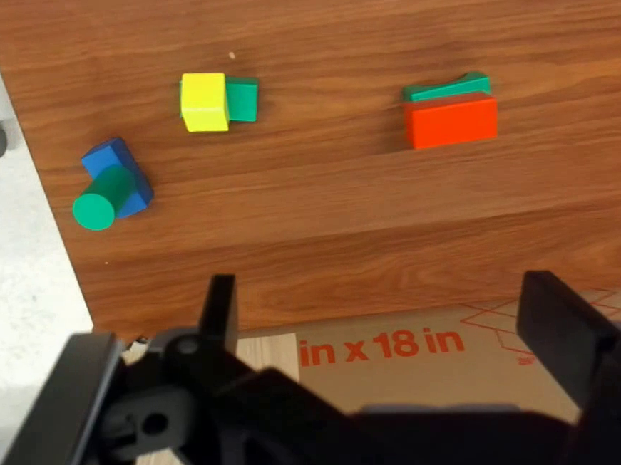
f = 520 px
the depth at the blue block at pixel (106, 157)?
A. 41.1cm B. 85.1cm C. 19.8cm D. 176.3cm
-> A.
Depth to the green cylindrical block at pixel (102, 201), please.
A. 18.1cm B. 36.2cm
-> B.
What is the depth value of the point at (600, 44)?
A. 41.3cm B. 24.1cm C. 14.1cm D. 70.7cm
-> A.
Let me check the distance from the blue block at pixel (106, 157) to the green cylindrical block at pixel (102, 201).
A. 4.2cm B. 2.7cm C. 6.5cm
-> C.
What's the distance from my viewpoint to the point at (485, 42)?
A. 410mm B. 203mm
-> A.
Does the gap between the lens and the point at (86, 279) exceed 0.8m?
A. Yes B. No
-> B.
